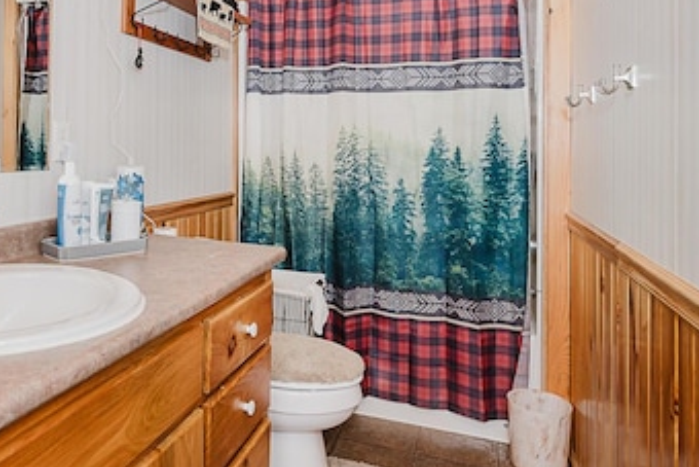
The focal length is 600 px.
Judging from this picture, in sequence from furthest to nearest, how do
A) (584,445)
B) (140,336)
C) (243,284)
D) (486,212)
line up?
1. (486,212)
2. (584,445)
3. (243,284)
4. (140,336)

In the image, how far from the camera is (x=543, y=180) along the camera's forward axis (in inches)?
102

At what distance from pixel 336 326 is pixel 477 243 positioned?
2.30 ft

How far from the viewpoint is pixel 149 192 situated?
6.75ft

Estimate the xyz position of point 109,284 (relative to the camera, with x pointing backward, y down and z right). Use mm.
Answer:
(-1097, 101, -465)

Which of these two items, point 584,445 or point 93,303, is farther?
point 584,445

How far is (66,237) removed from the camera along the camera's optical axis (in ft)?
4.62

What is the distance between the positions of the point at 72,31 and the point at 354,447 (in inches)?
73.6

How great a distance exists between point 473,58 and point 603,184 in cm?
92

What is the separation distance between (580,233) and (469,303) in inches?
23.1

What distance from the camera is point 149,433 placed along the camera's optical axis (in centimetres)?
98

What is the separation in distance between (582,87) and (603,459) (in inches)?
46.5

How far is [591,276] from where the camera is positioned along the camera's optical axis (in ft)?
6.69

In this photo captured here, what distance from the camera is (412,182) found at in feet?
8.71

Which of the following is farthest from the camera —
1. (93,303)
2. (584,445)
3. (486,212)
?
(486,212)

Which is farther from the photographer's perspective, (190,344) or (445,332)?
(445,332)

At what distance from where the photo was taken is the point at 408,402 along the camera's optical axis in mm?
2707

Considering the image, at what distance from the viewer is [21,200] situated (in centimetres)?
142

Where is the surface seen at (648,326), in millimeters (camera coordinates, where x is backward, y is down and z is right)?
(-1406, 193, 610)

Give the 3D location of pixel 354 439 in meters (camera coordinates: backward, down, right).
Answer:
(-2.55, 0.85, 0.00)

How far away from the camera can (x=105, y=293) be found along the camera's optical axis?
1082 millimetres

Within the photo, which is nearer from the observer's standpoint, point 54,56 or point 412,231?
point 54,56

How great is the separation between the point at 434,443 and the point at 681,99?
1800mm
